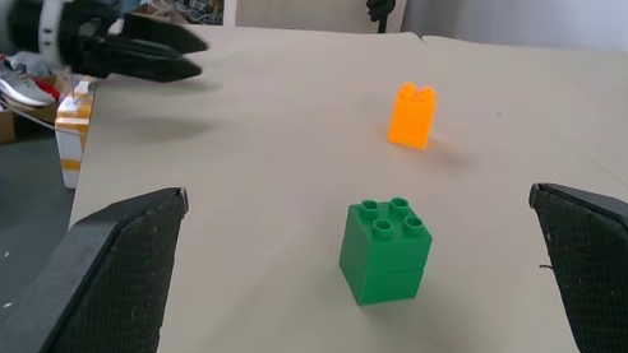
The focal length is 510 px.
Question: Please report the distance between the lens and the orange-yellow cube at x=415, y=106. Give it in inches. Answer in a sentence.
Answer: The camera sees the orange-yellow cube at x=415, y=106 at a depth of 15.2 inches.

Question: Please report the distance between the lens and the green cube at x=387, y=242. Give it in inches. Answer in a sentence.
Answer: The camera sees the green cube at x=387, y=242 at a depth of 8.9 inches.

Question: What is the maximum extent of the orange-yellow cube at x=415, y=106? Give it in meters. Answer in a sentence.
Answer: In the real world, the longest dimension of the orange-yellow cube at x=415, y=106 is about 0.045 meters.

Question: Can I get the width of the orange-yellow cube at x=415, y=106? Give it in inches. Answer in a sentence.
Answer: The width across the orange-yellow cube at x=415, y=106 works out to 1.2 inches.

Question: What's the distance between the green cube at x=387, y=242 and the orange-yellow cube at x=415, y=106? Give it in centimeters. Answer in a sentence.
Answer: A straight line from the green cube at x=387, y=242 to the orange-yellow cube at x=415, y=106 would be 18.4 centimeters long.

